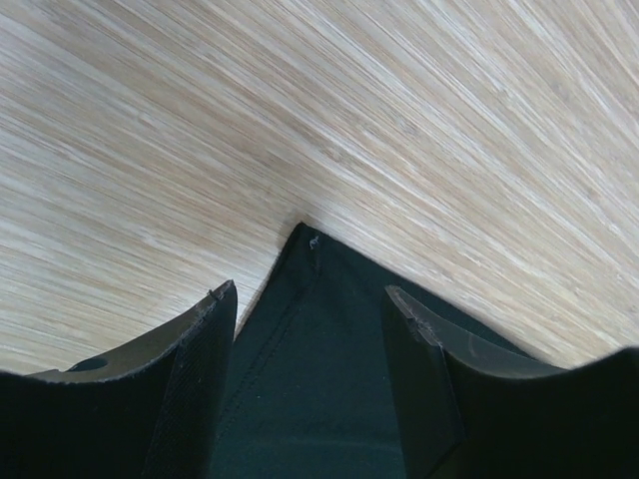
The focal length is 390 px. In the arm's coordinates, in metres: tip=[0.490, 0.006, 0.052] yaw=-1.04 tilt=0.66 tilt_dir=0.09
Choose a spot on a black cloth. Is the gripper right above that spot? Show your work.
Black cloth: pixel (310, 413)
Spot straight below the gripper: (287, 259)
Error right in the picture ~ 0.012 m
Error up in the picture ~ -0.093 m
Picture right, in the arm's axes = (cos(yaw), sin(yaw)) = (cos(-1.04), sin(-1.04)) = (0.506, -0.862)
Picture up, in the arm's axes = (-sin(yaw), cos(yaw)) = (0.862, 0.506)
Move = error right * picture right + error up * picture up = 0.012 * (0.506, -0.862) + (-0.093) * (0.862, 0.506) = (-0.074, -0.057) m
New position = tip + move = (0.490, 0.006) + (-0.074, -0.057) = (0.416, -0.051) m
Distance to move = sqrt((-0.074)**2 + (-0.057)**2) = 0.093 m
Lined up (within 0.02 m)? 0.093 >= 0.02, so no
